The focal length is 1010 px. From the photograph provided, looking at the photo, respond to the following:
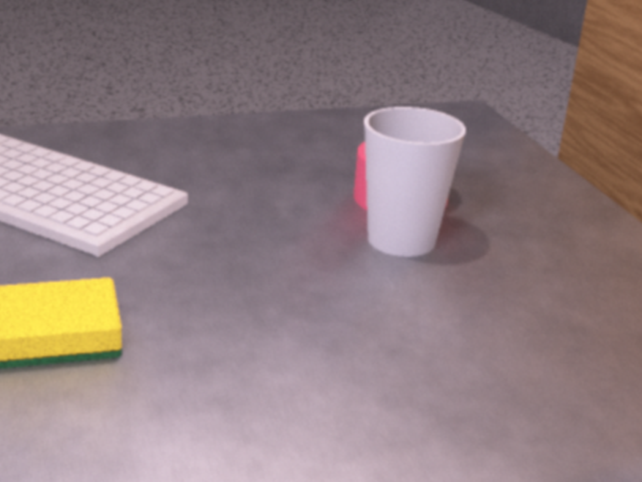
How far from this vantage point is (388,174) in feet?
2.828

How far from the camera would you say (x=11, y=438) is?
25.47 inches

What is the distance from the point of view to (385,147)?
851 millimetres

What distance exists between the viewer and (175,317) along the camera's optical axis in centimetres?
78.8

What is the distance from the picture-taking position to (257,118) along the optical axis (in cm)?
118.0

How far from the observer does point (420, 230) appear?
0.890 metres

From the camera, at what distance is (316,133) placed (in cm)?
115.2

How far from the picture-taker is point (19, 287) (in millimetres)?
759

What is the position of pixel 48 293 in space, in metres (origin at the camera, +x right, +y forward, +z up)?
(-0.205, 0.754, -0.040)

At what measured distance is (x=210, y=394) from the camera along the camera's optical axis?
70.3 centimetres

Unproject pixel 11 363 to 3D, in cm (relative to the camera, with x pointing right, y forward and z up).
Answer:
(-21.9, 71.2, -8.7)

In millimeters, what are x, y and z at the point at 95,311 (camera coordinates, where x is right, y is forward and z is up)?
(-165, 737, -51)
